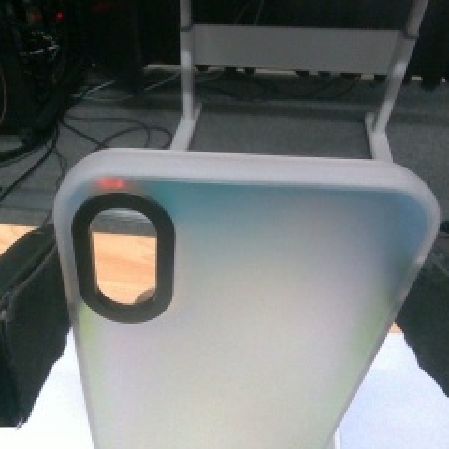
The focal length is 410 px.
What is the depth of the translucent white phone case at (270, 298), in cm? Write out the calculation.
Actual size ≈ 6.6 cm
Endpoints: (68, 298), (405, 298)
Size in the image = 405 − 68 = 337 px
Distance = focal length × actual size / size in the image = 410 × 6.6 / 337 = 8.0 cm
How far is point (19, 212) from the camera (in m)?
1.362
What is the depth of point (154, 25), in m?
1.824
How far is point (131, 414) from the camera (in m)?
0.099
